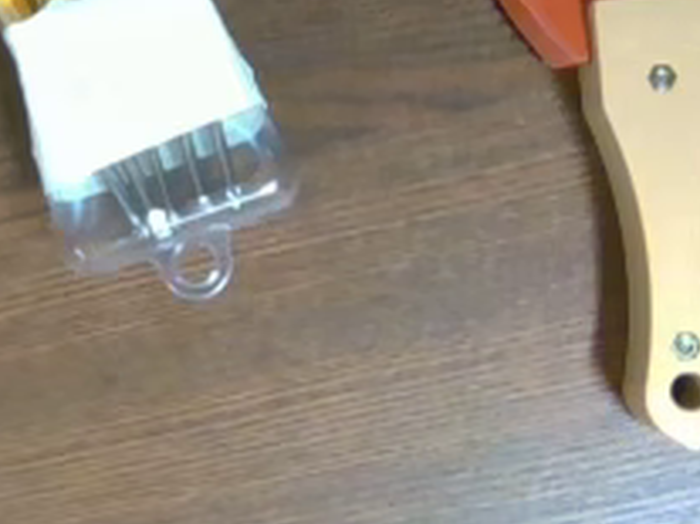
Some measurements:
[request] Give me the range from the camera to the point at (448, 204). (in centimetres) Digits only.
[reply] 35.1
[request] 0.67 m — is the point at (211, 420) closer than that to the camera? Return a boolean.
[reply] True
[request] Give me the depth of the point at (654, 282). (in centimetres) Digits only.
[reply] 34.5
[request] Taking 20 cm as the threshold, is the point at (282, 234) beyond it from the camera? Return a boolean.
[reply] True
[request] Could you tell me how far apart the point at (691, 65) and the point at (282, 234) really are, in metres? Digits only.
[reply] 0.125
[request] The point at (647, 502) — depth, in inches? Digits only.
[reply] 14.2
